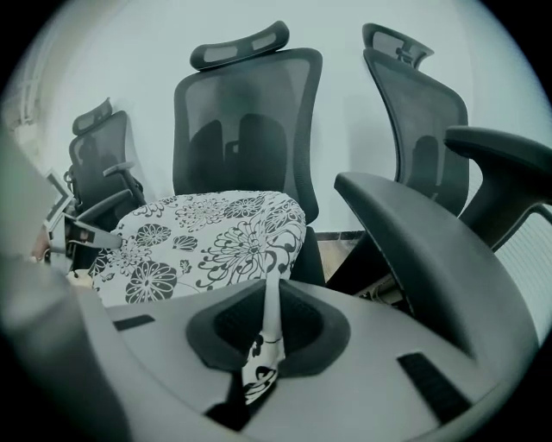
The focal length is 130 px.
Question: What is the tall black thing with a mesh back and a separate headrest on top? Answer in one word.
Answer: Chair

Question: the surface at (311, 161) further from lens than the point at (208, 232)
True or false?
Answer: true

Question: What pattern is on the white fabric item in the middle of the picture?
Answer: It has a dark floral pattern with swirls on a white background.

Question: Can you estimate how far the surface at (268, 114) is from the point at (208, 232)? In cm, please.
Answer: 30.6 centimeters

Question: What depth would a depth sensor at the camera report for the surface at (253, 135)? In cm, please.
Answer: 30.1 centimeters

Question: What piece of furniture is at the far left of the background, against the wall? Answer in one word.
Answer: Chair

